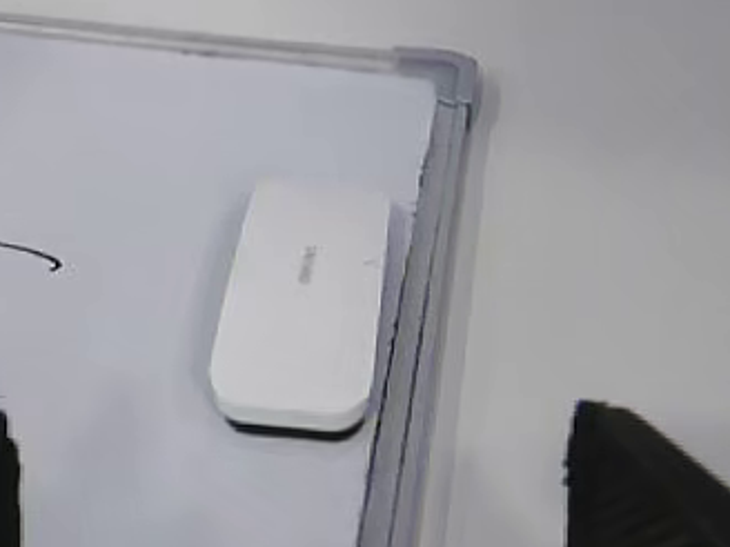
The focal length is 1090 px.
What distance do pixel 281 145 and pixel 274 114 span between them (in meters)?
0.026

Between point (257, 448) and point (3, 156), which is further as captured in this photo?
point (3, 156)

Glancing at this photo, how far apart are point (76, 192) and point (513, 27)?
278mm

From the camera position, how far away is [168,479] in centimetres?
39.8

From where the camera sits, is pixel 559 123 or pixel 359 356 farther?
pixel 559 123

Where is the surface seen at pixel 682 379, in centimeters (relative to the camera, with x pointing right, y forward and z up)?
(12.7, 45.2, -4.2)

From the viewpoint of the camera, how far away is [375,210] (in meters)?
0.469

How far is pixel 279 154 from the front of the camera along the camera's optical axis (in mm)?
537

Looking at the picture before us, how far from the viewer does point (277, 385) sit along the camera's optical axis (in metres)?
0.405

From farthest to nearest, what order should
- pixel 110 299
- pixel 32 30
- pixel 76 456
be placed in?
pixel 32 30
pixel 110 299
pixel 76 456

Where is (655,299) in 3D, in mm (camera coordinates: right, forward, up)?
(125, 483, -11)

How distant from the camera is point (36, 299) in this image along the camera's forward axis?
461mm

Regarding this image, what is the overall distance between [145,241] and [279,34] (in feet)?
0.639

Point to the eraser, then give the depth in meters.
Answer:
(301, 301), 0.429 meters

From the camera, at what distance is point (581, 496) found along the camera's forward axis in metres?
0.115

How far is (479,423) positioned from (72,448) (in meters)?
0.157

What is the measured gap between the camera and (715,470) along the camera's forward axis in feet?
1.379

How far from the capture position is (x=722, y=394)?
0.447 m
